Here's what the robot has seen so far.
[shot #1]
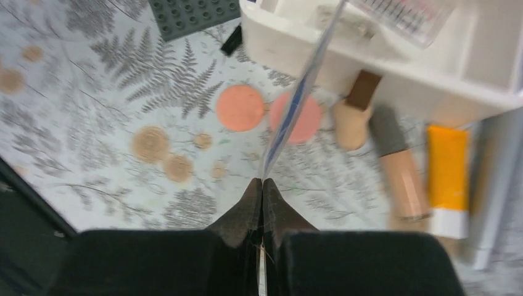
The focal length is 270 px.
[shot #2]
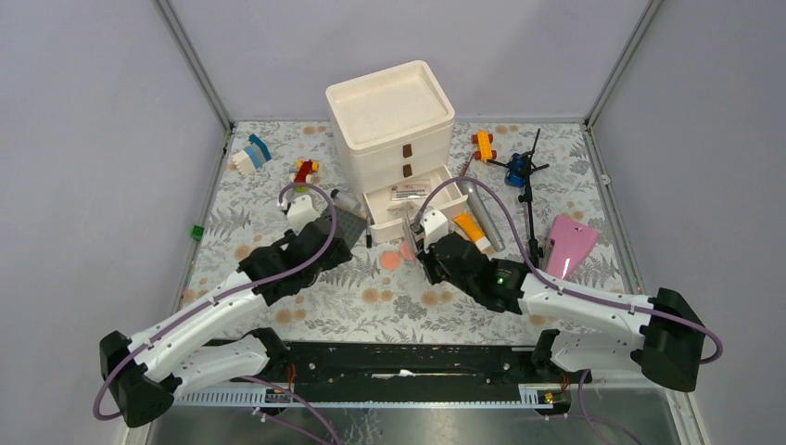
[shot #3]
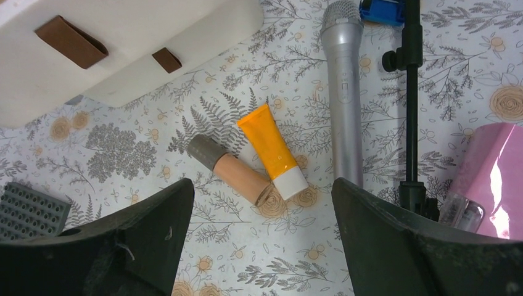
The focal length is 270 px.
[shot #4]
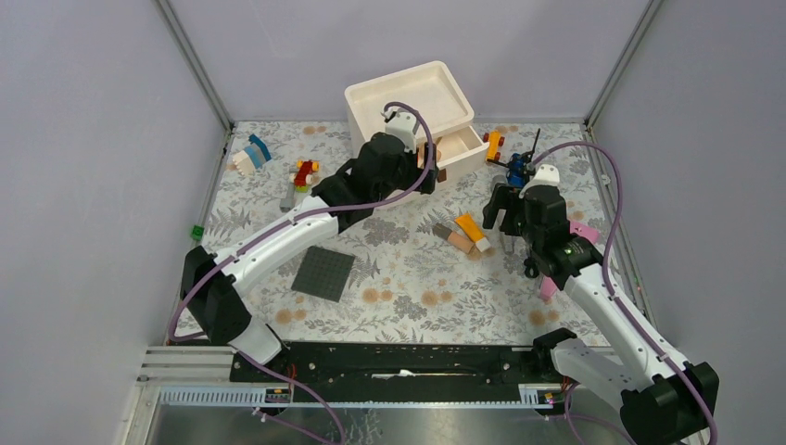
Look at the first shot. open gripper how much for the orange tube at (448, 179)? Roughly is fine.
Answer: Somewhere near 38mm.
